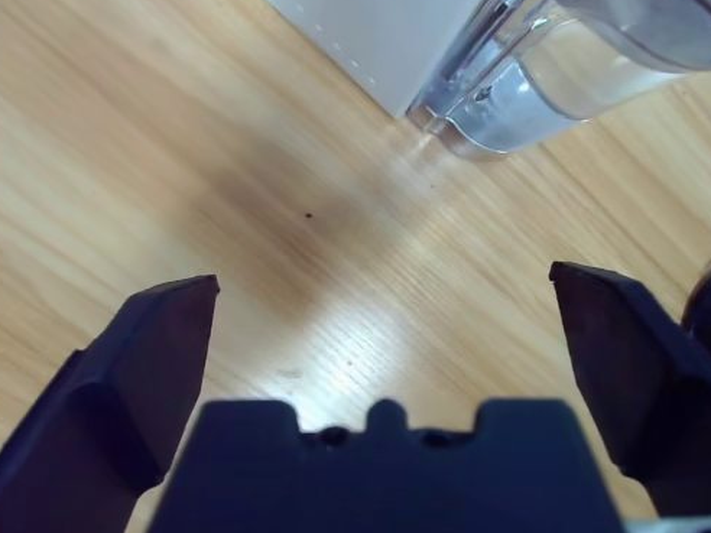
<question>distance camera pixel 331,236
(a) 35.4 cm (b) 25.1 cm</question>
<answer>b</answer>
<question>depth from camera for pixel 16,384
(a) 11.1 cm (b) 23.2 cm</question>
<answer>b</answer>
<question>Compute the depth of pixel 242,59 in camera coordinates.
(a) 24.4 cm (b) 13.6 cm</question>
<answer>a</answer>
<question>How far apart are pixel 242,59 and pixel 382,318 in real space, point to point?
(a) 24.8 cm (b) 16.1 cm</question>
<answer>b</answer>
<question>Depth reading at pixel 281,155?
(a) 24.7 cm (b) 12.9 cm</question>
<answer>a</answer>
